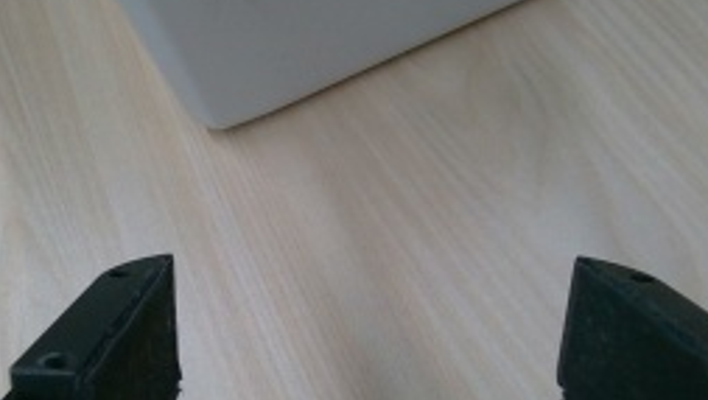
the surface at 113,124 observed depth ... 234 millimeters.
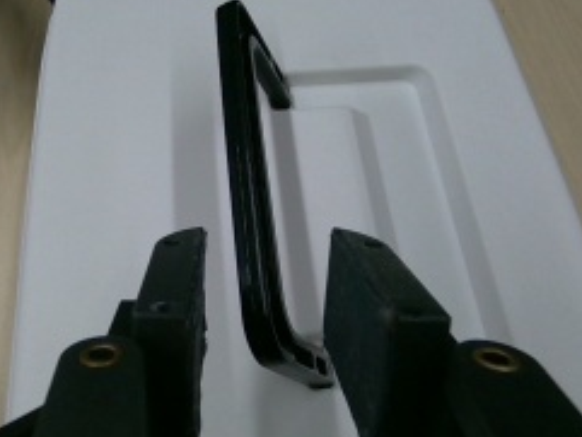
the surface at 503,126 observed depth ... 196 millimeters.
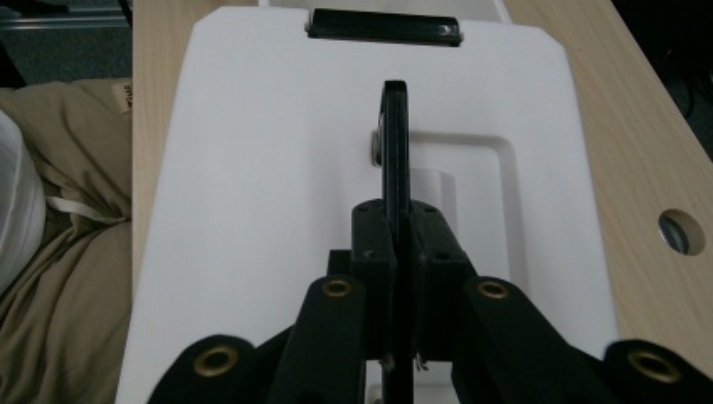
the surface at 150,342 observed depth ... 144 millimeters.
